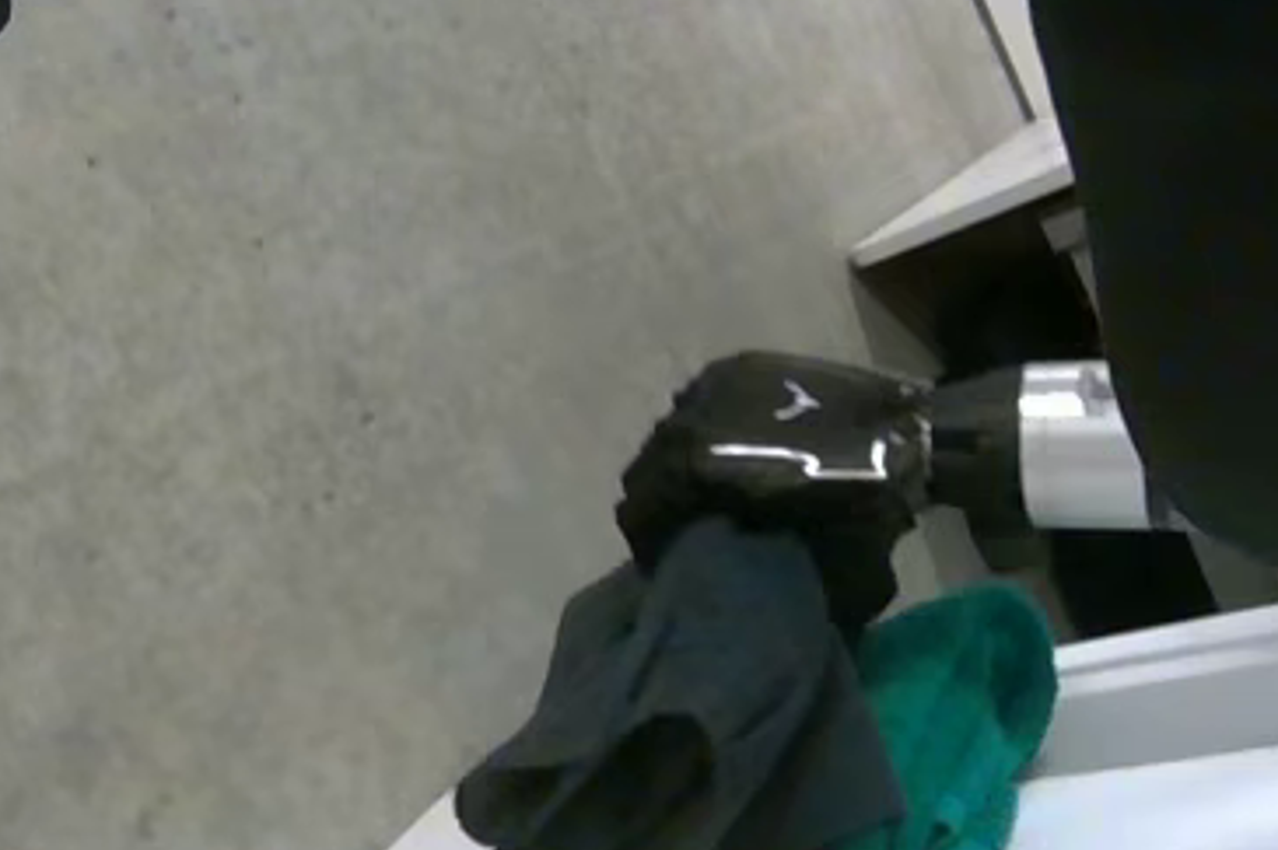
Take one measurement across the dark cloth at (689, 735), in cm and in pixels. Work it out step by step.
True span: about 16.3 cm
Endpoints: (494, 849), (845, 645)
Apparent span = sqrt((845 - 494)^2 + (849 - 645)^2) = 406 px
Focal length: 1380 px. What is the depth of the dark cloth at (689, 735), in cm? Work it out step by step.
Distance from the camera = focal length * true span / apparent span = 1380 * 16.3 / 406 = 55.4 cm
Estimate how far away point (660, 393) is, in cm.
127.4
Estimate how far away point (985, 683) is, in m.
0.569
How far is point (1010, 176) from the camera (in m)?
1.719
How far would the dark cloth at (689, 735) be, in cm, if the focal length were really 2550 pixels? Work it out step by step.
Distance from the camera = focal length * true span / apparent span = 2550 * 16.3 / 406 = 102.4 cm
